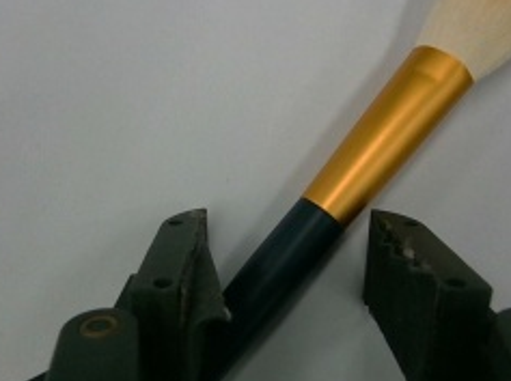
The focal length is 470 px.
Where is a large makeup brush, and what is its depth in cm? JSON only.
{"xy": [492, 9], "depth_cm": 10.8}
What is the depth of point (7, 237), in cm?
11.7
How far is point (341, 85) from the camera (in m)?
0.122
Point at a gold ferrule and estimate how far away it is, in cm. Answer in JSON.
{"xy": [432, 80], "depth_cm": 10.9}
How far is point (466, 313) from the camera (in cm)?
6.8
